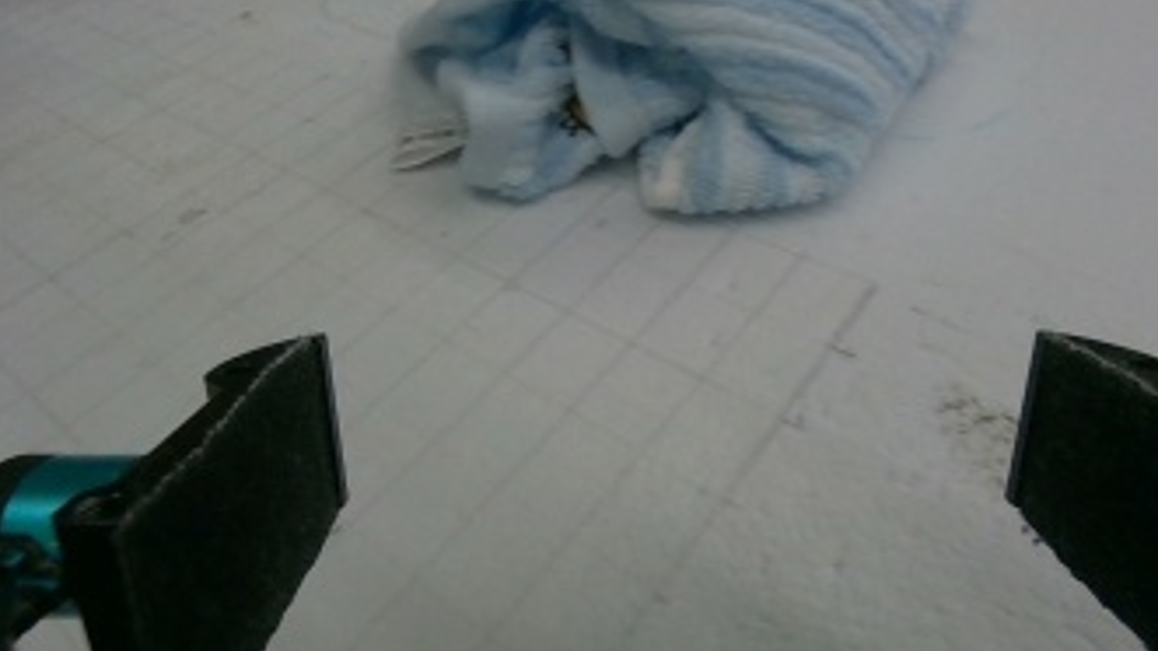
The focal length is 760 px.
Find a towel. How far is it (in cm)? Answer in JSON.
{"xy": [711, 54], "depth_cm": 19.1}
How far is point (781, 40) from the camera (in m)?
0.191
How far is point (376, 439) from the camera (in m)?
0.169
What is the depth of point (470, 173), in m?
0.215
